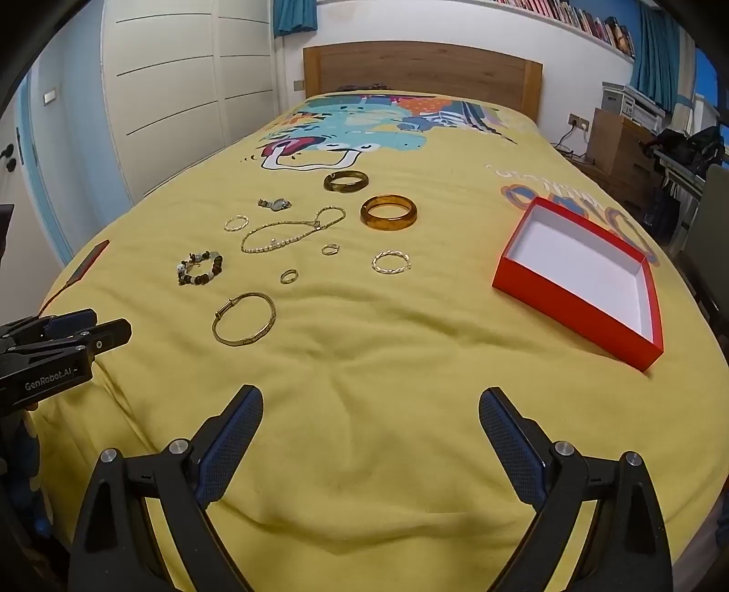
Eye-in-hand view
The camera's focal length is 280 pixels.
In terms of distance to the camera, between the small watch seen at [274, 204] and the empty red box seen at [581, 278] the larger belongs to the small watch.
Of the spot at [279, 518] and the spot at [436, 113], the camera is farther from the spot at [436, 113].
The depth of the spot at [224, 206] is 426 mm.
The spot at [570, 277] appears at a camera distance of 278 mm.
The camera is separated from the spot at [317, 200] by 405 mm.
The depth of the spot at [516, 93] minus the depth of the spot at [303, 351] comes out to 971 mm.
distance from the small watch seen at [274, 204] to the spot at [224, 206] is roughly 108 mm
